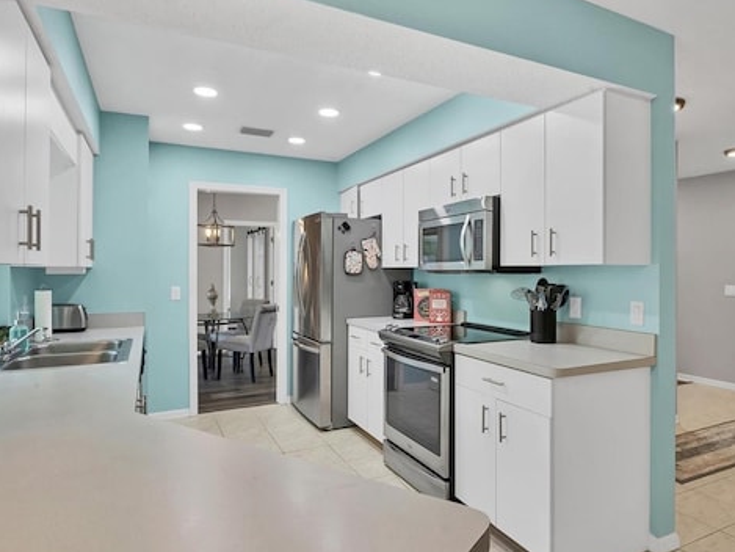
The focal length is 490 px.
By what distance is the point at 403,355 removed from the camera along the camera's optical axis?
3079mm

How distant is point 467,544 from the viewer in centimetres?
71

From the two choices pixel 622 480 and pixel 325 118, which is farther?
pixel 325 118

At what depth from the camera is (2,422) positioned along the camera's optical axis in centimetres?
137

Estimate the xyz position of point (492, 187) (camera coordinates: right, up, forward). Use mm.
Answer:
(749, 526, 2837)

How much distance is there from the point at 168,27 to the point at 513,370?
1.94 meters

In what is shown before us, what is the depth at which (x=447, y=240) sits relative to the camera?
3.21 m

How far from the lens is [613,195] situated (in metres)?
2.17

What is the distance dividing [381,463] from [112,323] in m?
2.25

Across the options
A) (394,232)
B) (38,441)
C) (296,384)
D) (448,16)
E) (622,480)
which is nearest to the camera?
(38,441)

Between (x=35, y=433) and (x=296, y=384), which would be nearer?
(x=35, y=433)

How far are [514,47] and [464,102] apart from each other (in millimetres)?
1301

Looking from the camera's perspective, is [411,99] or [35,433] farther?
[411,99]

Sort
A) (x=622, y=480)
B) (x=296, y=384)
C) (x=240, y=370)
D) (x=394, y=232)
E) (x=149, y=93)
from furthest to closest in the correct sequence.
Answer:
(x=240, y=370) > (x=296, y=384) > (x=394, y=232) > (x=149, y=93) > (x=622, y=480)

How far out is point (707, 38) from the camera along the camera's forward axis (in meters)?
2.26

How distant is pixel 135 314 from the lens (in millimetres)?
3800

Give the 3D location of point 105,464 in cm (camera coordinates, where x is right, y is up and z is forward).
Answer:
(-55, -40, 106)

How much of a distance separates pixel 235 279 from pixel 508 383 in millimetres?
7614

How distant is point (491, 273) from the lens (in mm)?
3372

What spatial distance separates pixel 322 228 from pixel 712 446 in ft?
11.3

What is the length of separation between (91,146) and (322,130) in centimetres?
167

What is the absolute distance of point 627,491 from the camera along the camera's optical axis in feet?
7.18

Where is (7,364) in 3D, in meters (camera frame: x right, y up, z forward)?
(-1.65, -0.41, 2.34)
